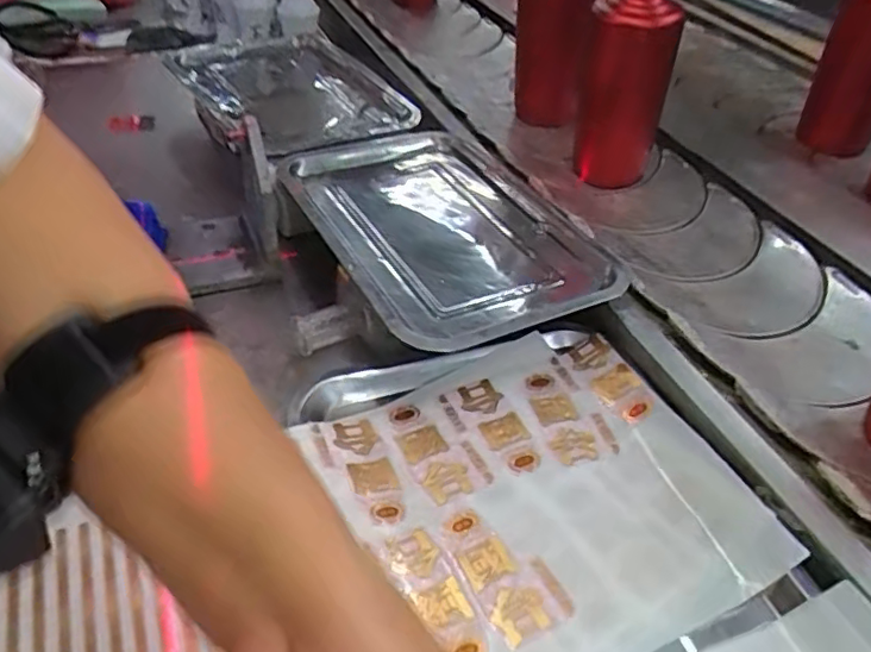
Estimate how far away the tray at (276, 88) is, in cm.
78.2
